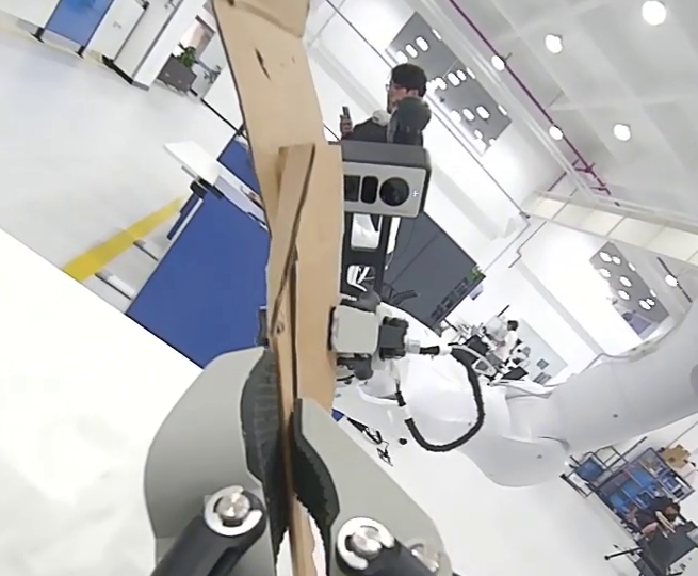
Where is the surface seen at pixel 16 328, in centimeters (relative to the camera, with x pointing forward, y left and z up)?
(46.5, 31.7, -3.4)

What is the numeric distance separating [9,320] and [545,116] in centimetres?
765.4

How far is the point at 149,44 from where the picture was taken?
6061 mm

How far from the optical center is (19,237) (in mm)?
2104

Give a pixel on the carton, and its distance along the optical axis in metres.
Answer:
(286,255), 0.141 metres

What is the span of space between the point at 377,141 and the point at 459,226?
6887 millimetres

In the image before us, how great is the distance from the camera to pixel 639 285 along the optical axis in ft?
21.801

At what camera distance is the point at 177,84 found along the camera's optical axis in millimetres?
6837

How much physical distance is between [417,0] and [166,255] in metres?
6.959

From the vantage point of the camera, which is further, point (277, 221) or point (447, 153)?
point (447, 153)

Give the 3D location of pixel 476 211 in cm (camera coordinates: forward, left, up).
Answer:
(706.3, -164.9, 95.4)

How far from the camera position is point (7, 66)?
3.914m

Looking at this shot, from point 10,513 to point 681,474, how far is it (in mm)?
6700

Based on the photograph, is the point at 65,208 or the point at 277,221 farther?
the point at 65,208

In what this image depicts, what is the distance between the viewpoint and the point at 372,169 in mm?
322

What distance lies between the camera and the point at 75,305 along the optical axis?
57.4 cm

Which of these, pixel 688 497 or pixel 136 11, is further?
pixel 136 11

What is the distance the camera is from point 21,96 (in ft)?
11.789
